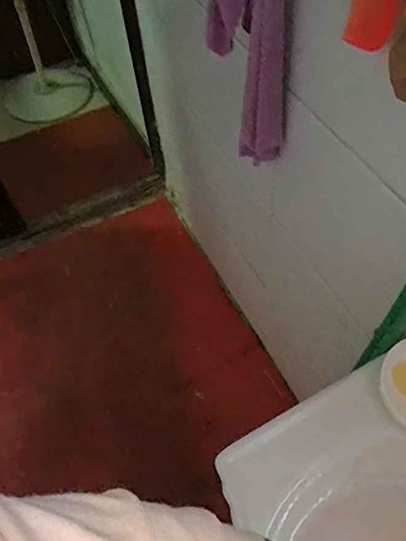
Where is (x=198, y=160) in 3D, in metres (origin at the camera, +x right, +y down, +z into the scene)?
(-0.016, -0.408, 1.762)

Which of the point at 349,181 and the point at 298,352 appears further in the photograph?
the point at 298,352

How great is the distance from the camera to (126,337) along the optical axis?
5.222 feet

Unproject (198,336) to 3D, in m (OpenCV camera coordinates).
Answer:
(-0.014, 0.215, 1.512)

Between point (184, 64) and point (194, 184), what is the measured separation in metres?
0.493

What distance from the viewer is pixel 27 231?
174.4cm

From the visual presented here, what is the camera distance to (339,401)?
56.7cm

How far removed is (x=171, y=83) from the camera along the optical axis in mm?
1503

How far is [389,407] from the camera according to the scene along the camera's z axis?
1.814 feet

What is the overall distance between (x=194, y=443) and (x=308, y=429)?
87.0 cm

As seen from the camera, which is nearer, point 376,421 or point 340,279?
point 376,421

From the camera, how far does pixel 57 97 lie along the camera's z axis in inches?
84.19

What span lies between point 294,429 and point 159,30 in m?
1.151

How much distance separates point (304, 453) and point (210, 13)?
61.3 cm

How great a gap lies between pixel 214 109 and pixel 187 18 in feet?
1.013

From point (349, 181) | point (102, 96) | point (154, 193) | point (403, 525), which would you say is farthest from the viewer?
point (102, 96)

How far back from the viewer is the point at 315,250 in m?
1.063

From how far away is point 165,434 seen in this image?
140.6 centimetres

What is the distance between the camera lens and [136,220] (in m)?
1.659

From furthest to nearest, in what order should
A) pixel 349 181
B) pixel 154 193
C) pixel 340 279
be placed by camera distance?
pixel 154 193
pixel 340 279
pixel 349 181

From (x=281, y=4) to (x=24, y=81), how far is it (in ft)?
5.465

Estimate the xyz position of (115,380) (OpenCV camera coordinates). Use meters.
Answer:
(-0.288, 0.364, 1.552)

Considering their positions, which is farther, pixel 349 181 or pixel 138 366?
pixel 138 366
